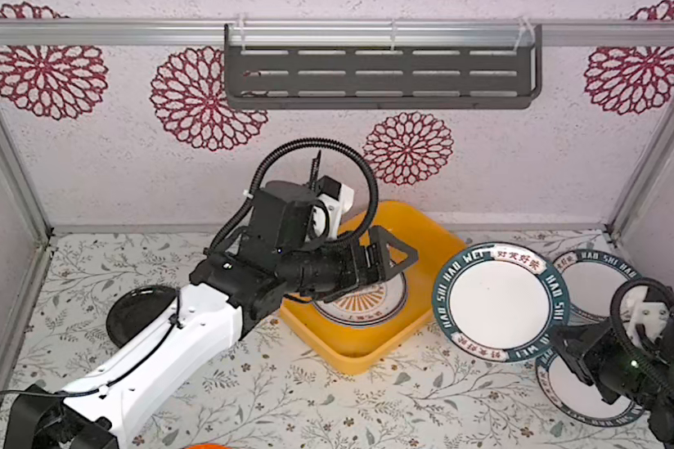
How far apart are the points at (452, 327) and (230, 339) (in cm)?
35.9
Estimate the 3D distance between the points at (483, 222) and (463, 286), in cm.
47.2
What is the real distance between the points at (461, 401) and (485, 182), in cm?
46.9
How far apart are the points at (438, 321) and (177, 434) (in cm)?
44.5
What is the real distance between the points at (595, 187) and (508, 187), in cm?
17.6
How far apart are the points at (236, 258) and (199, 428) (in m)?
0.405
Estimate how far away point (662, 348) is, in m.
0.632
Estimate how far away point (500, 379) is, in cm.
102.7
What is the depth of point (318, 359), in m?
1.047
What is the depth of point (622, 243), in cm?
129.1
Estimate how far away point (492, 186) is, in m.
1.230
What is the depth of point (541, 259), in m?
0.845
